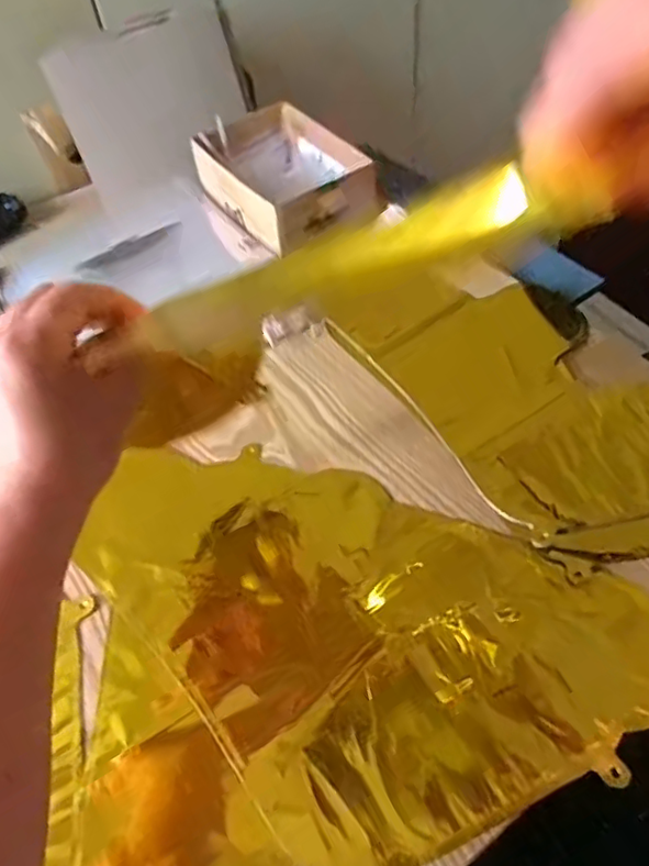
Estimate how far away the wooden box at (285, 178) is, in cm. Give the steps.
Endpoints: (214, 204), (353, 145)
Real span ~ 16.1 cm
Span in pixels = sqrt((353 - 214)**2 + (204 - 145)**2) = 151 px
Focal length ~ 650 px
Depth = focal length * real span / span in pixels = 650 * 16.1 / 151 = 69.3 cm
